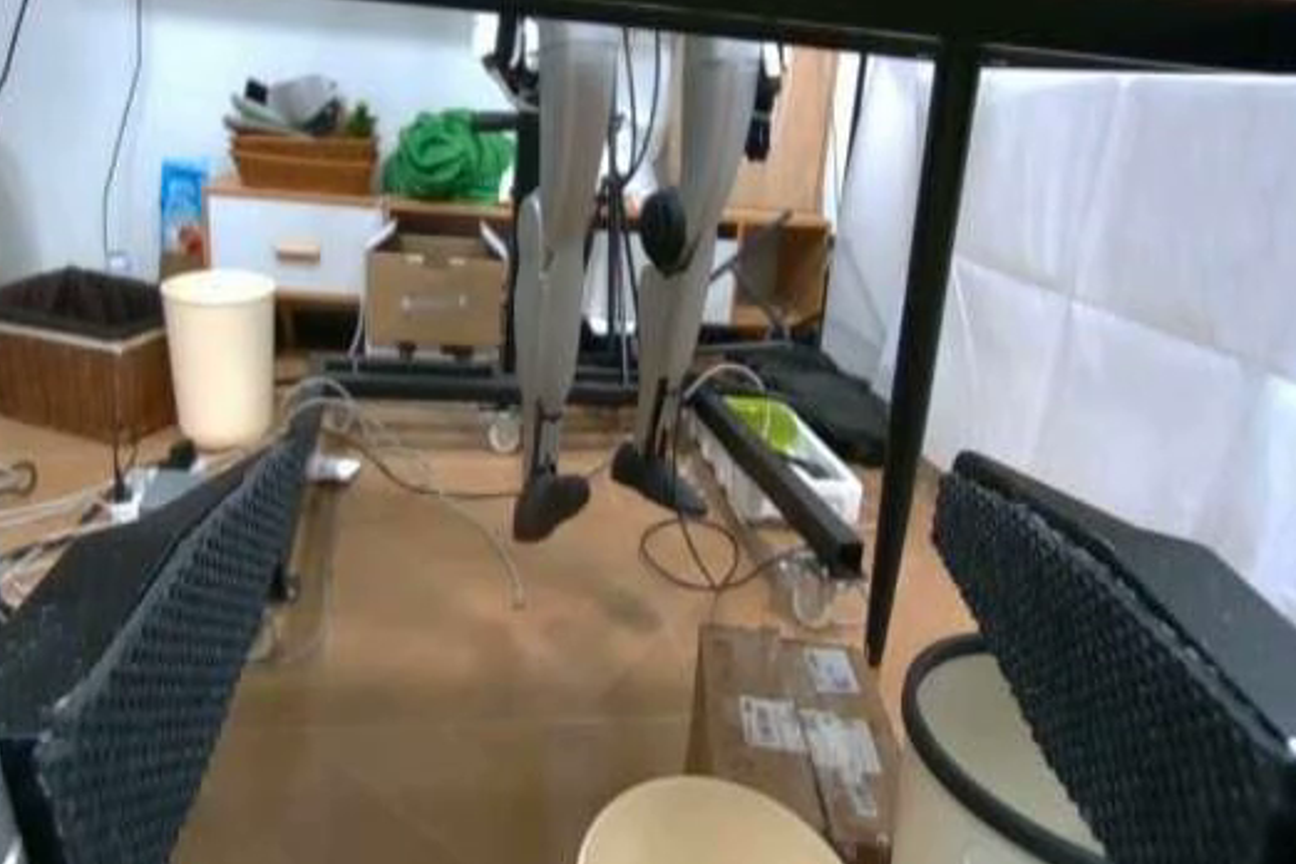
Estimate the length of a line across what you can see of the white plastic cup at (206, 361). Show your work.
Physical size: about 21.7 cm
Edge pixels: (170, 361), (271, 361)
Size in pixels = 271 - 170 = 101 px
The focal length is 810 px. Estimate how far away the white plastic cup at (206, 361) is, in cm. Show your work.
Depth = focal length * physical size / size in pixels = 810 * 21.7 / 101 = 174.0 cm
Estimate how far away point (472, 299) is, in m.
2.156
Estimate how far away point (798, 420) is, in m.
2.111
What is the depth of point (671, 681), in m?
1.328
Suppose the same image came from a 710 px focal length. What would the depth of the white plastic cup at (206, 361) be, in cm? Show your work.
Depth = focal length * physical size / size in pixels = 710 * 21.7 / 101 = 152.5 cm
